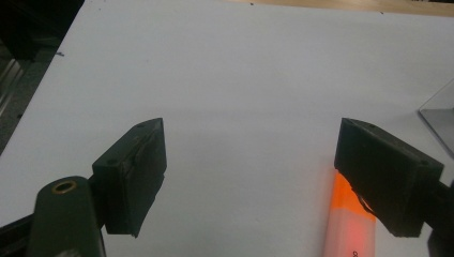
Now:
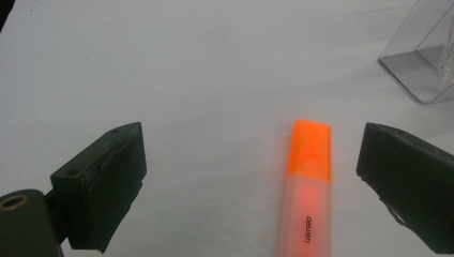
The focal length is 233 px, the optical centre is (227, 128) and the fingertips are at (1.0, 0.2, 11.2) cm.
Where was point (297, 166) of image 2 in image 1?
[342, 200]
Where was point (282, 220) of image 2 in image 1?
[326, 250]
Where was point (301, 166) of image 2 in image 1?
[347, 201]
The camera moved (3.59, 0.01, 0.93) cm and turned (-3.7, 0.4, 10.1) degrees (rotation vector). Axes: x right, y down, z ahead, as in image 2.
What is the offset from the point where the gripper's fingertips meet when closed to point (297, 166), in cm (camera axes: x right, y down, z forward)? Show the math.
Match in image 1: (342, 200)
Lens distortion: small
With the camera's turn undone = (342, 200) rotated by (3.7, -0.4, -10.1) degrees = (348, 163)
Disparity in x = 348 − 297 = 51 px
Pixels from centre = 348 − 227 = 121 px
Depth = (focal length × move right − pixels from centre × move ahead) ÷ disparity = (233 × 3.59 − 121 × 0.93) ÷ 51 = (836.47 − 112.53) ÷ 51 = 723.94 ÷ 51 = 14.2 cm
Right of the camera = (x − centre x) × depth ÷ focal length = (297 − 227) × 14.2 ÷ 233 = 4.3 cm
Down from the camera = (y − centre y) × depth ÷ focal length = (166 − 128) × 14.2 ÷ 233 = 2.3 cm
From the fingertips = (right, down, depth) − fingertips = (4.3, 2.3, 14.2) − (1.0, 0.2, 11.2) = (3.3, 2.1, 3.0) cm
If I closed now, would that point be between the fingertips? no
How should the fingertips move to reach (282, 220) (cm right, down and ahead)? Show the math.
Match in image 1: (326, 250)
Lens distortion: small
With the camera's turn undone = (326, 250) rotated by (3.7, -0.4, -10.1) degrees = (339, 213)
Disparity in x = 339 − 282 = 57 px
Pixels from centre = 339 − 227 = 112 px
Depth = (focal length × move right − pixels from centre × move ahead) ÷ disparity = (233 × 3.59 − 112 × 0.93) ÷ 57 = (836.47 − 104.16) ÷ 57 = 732.31 ÷ 57 = 12.8 cm
Right of the camera = (x − centre x) × depth ÷ focal length = (282 − 227) × 12.8 ÷ 233 = 3.0 cm
Down from the camera = (y − centre y) × depth ÷ focal length = (220 − 128) × 12.8 ÷ 233 = 5.1 cm
From the fingertips = (right, down, depth) − fingertips = (3.0, 5.1, 12.8) − (1.0, 0.2, 11.2) = (2.0, 4.9, 1.6) cm
If I closed now, would that point be between the fingertips? no
